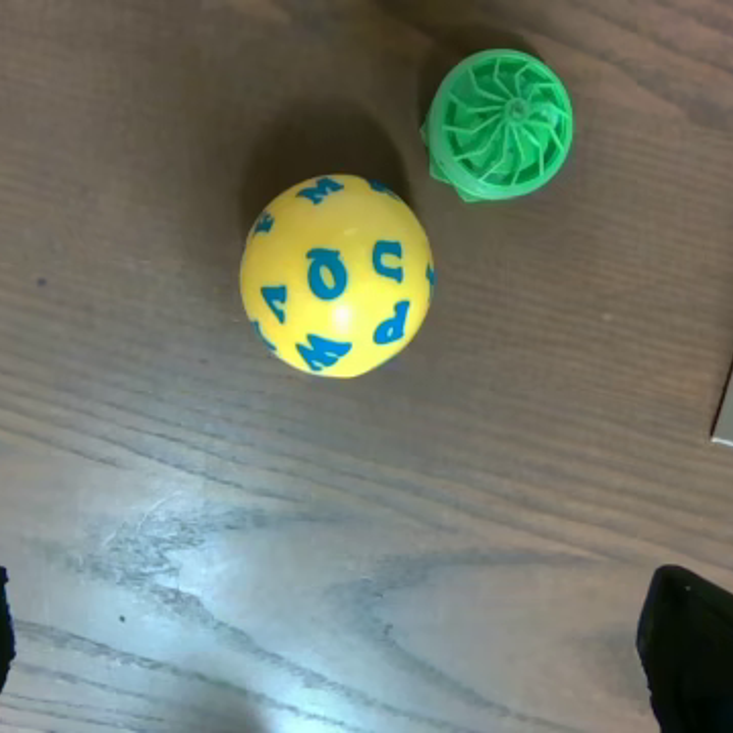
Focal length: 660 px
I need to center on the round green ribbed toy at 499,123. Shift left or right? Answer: Right
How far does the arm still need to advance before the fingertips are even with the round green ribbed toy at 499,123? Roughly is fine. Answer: 17 cm
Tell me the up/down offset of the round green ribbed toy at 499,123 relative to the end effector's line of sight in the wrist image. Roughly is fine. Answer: 5 cm up
